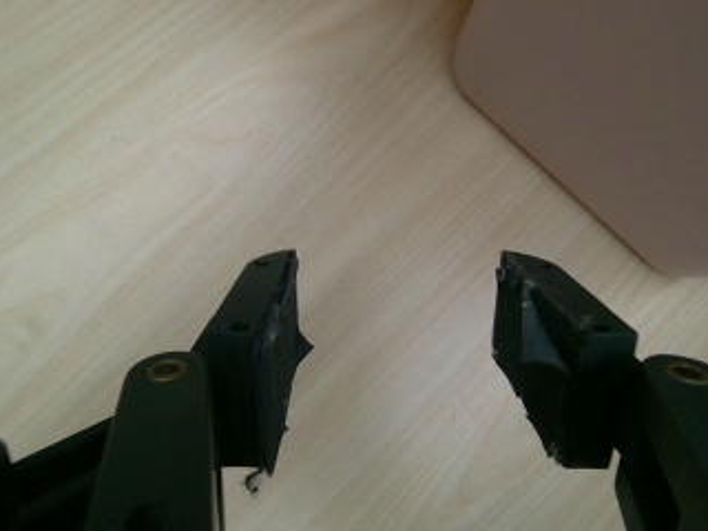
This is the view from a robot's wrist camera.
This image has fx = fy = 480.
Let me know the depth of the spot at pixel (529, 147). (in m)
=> 0.207 m
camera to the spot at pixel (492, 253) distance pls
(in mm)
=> 207 mm
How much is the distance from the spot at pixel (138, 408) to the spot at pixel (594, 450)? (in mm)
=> 69 mm
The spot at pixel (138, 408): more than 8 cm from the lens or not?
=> no
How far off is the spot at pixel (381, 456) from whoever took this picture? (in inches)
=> 7.4 in
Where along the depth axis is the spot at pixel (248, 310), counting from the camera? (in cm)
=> 8.0 cm
